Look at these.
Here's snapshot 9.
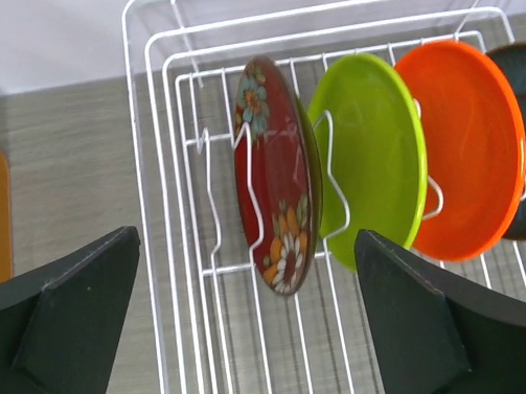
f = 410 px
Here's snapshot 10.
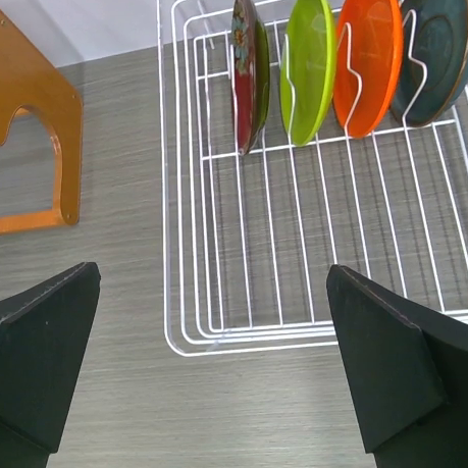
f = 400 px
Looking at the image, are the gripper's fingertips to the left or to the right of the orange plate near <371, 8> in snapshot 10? left
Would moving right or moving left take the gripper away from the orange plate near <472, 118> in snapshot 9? left
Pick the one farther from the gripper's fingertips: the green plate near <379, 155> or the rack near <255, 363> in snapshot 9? the rack
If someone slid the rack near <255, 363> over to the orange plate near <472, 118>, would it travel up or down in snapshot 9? up
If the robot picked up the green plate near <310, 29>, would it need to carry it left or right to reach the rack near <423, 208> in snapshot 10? right
